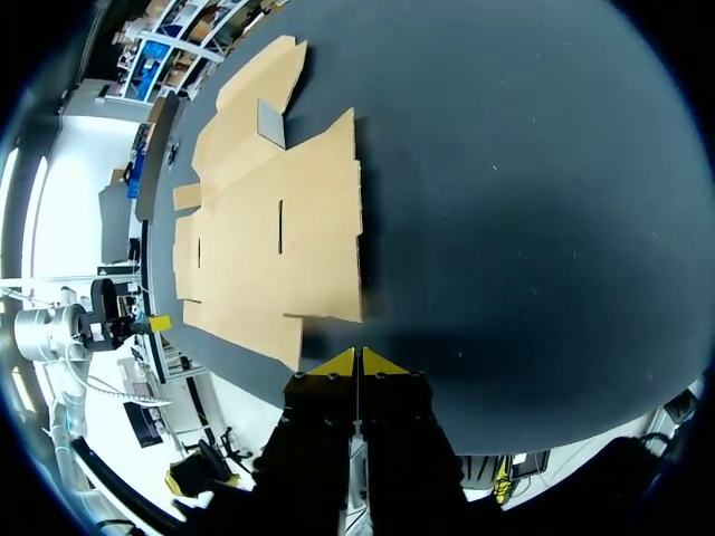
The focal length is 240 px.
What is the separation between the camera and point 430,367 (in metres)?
0.121

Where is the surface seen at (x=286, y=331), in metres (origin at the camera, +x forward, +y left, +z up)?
(0.164, 0.054, -0.046)

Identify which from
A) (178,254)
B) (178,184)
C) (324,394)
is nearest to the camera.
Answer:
(324,394)

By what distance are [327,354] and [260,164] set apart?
183 millimetres

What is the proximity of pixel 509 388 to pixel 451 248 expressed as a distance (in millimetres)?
85

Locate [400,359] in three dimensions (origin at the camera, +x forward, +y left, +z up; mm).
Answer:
(131, -24, -53)

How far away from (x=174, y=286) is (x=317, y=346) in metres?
0.400

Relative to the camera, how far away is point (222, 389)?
1.886 meters

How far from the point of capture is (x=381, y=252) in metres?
0.137

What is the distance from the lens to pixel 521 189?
9.5 cm

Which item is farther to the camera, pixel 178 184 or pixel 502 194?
pixel 178 184

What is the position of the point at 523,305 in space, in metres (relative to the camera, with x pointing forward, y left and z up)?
(0.096, -0.082, -0.018)

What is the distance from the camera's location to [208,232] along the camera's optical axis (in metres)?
0.262

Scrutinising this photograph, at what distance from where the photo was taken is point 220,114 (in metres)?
0.272

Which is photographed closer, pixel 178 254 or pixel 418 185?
pixel 418 185

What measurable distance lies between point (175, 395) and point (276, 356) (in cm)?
365.1

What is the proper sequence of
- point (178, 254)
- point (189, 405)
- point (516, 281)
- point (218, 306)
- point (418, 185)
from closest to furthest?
point (516, 281), point (418, 185), point (218, 306), point (178, 254), point (189, 405)

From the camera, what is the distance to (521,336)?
9.6 centimetres

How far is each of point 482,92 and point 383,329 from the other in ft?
0.527

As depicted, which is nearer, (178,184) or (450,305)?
(450,305)

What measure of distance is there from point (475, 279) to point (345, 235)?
0.250ft

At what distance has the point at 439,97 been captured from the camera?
11.3 centimetres

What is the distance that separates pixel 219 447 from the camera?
2.062 metres
